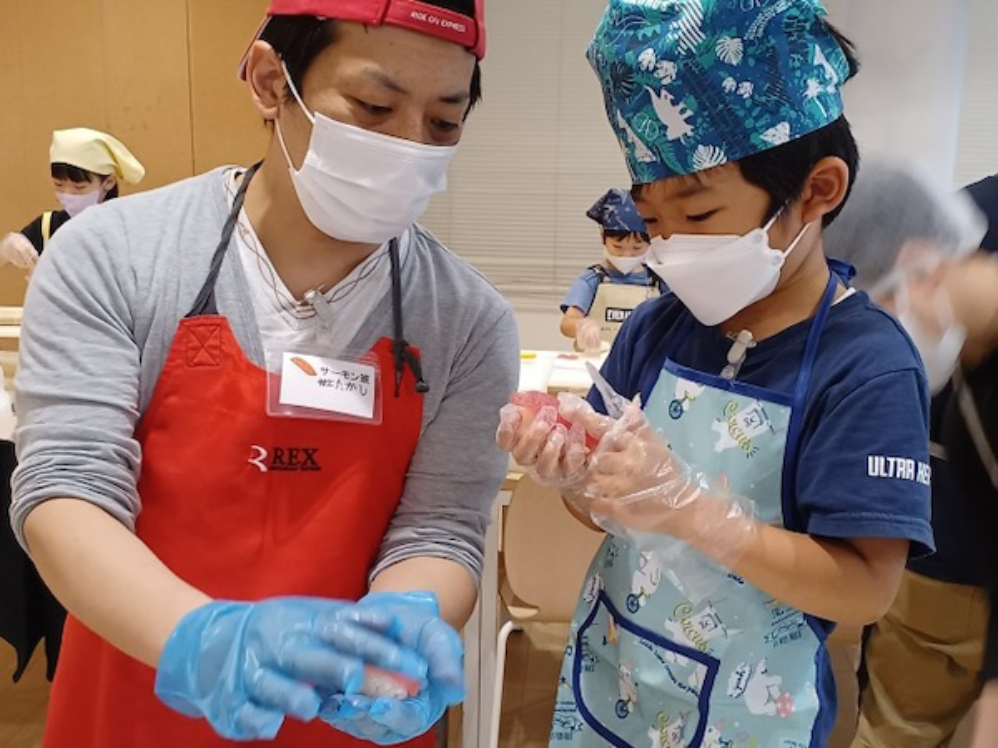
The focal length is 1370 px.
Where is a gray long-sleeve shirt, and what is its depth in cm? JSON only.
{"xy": [142, 314], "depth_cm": 123.1}
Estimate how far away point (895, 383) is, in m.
1.184
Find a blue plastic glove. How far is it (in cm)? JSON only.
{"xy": [273, 662], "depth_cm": 104.6}
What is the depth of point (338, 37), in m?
1.231
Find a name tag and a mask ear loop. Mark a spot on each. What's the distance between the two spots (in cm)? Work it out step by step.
Name tag: pixel (328, 386), depth ≈ 126.7 cm
Mask ear loop: pixel (278, 118), depth ≈ 131.8 cm
Offset in the image plane ≈ 26.3 cm
Depth offset = 131.8 − 126.7 = 5.1 cm
Distance = √(offset in the image plane² + depth offset²) = √(26.3² + 5.1²) = 26.8 cm
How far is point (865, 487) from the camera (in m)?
1.161
